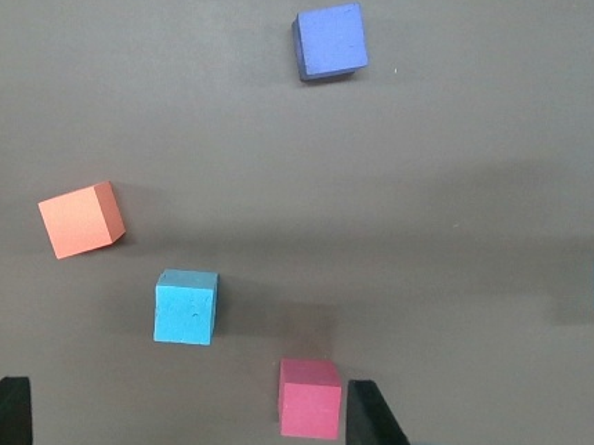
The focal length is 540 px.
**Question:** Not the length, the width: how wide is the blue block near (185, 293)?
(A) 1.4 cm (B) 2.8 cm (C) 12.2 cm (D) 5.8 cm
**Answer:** (D) 5.8 cm

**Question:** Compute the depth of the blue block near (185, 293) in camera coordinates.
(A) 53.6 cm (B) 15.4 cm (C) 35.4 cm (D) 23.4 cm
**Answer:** (A) 53.6 cm

